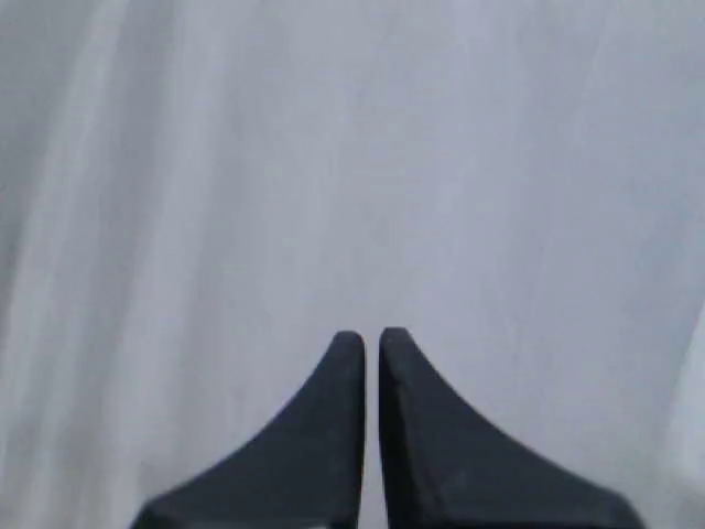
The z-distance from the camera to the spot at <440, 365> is 72.6 cm.
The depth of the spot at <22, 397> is 78.0 cm.
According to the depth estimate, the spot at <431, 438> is 7.3 cm from the camera.
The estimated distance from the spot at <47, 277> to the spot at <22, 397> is 17.3 cm.
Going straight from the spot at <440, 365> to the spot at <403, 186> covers 24.7 cm.
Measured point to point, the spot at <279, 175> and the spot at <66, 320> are 36.8 cm apart.
